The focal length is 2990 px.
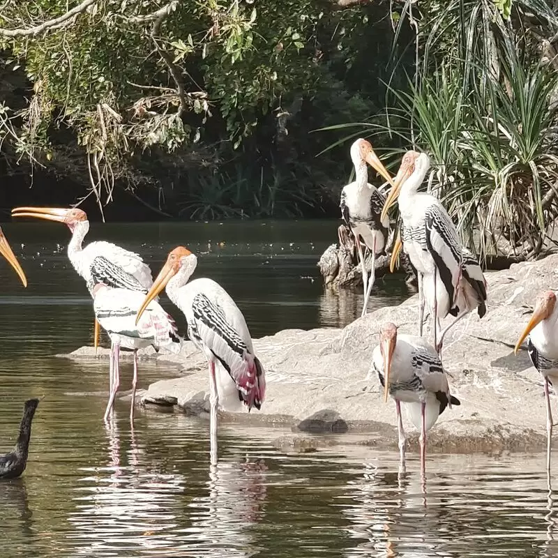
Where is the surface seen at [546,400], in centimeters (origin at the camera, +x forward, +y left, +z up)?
(1783, -159, -72)

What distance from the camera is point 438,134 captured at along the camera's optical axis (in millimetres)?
29922

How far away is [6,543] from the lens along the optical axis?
13.2m

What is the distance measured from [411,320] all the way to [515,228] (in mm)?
5985

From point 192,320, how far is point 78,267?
5.49 m

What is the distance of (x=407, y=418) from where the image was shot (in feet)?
63.6

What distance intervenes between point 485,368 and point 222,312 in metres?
3.11

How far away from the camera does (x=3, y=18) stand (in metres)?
32.0

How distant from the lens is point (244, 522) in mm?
14289

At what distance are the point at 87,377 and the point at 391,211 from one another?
6.63 meters

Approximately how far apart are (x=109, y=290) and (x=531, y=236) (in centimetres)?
922

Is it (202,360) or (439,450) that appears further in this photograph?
(202,360)

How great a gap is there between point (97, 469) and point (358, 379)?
475 cm

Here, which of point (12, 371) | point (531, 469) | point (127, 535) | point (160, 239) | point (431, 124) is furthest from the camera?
point (160, 239)

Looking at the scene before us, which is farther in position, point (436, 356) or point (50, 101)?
point (50, 101)

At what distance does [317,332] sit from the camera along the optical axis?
25906 millimetres

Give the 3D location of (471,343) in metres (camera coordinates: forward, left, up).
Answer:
(22.56, -1.45, -0.49)

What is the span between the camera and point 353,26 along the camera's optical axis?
39281 mm

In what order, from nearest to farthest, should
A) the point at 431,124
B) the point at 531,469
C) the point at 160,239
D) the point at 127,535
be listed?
the point at 127,535 < the point at 531,469 < the point at 431,124 < the point at 160,239

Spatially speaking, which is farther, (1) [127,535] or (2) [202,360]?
(2) [202,360]

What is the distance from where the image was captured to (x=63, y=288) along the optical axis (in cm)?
4572

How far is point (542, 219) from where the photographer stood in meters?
27.6

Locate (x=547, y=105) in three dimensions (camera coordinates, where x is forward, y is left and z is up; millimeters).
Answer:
(30344, -2721, 1759)
